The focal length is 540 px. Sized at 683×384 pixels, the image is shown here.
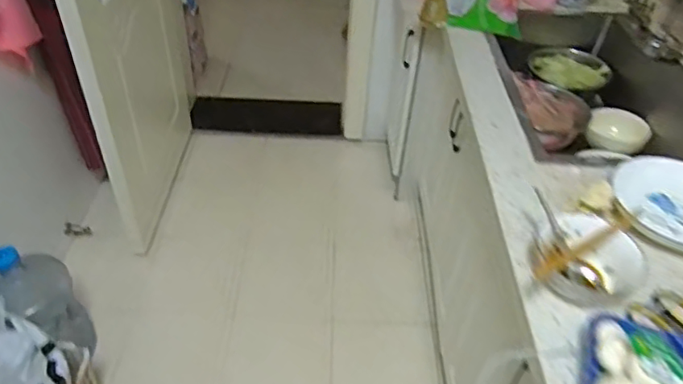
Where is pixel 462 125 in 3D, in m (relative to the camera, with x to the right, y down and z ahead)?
(0.309, -0.169, 1.391)

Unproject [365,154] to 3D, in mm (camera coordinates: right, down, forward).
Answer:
(98, -159, 2256)

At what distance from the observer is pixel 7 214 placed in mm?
1647

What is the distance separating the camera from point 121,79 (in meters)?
1.576

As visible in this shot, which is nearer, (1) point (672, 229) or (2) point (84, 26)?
(1) point (672, 229)

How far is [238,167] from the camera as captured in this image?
2.195 metres

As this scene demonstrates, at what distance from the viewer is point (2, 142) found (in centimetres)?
150.5

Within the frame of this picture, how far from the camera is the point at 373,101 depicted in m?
2.204

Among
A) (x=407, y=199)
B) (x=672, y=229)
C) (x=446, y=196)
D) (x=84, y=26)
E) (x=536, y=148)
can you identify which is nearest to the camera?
(x=672, y=229)

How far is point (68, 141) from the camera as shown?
5.477ft

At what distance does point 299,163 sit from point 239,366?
0.918m

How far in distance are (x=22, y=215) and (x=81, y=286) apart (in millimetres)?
296

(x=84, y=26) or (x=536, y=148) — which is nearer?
(x=536, y=148)

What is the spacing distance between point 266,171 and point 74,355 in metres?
1.117

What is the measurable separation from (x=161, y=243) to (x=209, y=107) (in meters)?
0.742

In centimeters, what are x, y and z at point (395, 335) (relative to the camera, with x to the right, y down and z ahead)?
(16.7, 44.4, 170.6)

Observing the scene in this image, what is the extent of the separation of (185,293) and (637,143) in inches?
53.26

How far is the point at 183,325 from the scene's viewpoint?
163.6 cm

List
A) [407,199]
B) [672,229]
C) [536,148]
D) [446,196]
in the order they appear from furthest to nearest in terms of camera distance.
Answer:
[407,199] → [446,196] → [536,148] → [672,229]

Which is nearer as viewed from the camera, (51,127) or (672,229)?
(672,229)

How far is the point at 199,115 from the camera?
228.6 centimetres

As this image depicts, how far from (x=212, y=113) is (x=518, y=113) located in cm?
150.7

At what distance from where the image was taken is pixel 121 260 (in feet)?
5.821
